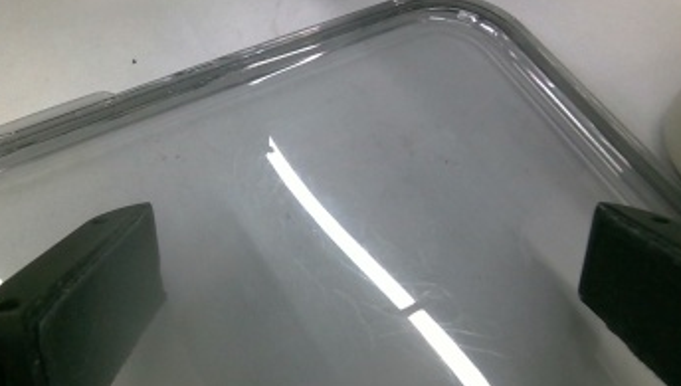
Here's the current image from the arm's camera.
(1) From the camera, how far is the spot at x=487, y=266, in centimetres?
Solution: 10.6 centimetres
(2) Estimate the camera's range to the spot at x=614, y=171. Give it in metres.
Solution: 0.118 metres
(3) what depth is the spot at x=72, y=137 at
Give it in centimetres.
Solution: 12.2 centimetres
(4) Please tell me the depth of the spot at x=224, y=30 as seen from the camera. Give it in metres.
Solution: 0.144 metres
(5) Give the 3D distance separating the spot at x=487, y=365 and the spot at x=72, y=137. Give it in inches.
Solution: 4.9 inches
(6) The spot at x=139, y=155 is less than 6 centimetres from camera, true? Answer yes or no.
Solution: no
